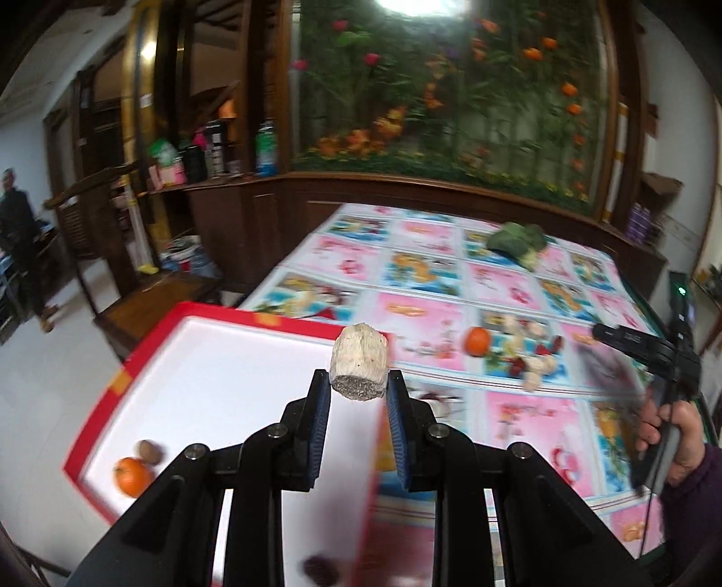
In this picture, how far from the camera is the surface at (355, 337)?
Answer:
120mm.
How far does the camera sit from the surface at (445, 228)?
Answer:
615mm.
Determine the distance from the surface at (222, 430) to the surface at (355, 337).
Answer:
171mm.
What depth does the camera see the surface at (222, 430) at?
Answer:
203mm.
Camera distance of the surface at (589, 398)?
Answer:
238mm.
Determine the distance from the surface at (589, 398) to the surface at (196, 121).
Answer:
2453mm.
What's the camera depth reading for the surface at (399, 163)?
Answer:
1294mm.
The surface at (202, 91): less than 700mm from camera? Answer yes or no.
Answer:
No.
